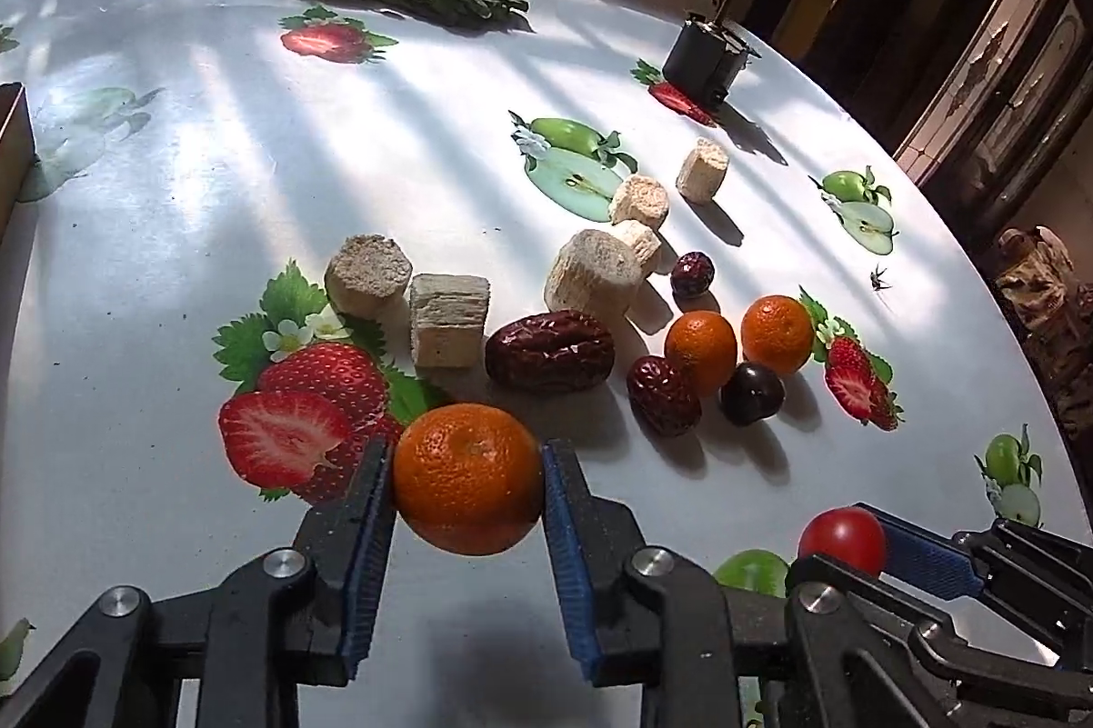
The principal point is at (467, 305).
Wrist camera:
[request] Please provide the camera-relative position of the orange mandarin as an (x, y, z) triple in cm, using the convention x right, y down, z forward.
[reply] [0.0, 3.4, 10.8]
